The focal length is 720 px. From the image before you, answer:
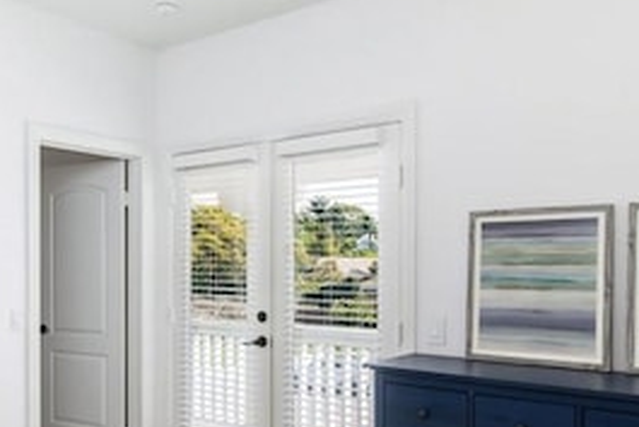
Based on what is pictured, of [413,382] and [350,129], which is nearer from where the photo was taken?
[413,382]

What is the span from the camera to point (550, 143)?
3.30 metres

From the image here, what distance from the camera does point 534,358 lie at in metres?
3.13

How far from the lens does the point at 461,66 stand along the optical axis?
11.7 feet

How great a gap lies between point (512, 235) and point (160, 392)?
234 cm

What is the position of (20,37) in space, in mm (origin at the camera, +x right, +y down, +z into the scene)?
(-1599, -931, 3767)

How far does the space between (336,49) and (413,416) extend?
77.3 inches

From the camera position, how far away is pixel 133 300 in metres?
4.36

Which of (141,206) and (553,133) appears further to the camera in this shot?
(141,206)

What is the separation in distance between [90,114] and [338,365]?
2.03 meters

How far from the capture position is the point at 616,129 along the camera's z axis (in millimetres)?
3176

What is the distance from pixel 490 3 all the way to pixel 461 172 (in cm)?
73

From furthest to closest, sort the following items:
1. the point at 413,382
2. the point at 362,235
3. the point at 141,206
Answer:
the point at 141,206 → the point at 362,235 → the point at 413,382

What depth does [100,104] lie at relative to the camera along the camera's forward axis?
4201mm

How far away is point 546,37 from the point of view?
3.37 m

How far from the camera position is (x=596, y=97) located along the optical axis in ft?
10.6

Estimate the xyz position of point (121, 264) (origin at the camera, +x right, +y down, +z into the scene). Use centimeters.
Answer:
(-126, 32, 441)

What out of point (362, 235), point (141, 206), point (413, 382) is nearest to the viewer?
point (413, 382)

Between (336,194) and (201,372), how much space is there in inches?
53.6

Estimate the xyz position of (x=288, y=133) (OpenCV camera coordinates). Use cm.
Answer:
(-20, -41, 400)

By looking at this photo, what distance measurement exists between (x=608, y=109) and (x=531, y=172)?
1.17 ft

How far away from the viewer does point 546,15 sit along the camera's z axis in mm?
3386

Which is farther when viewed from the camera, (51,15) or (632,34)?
(51,15)
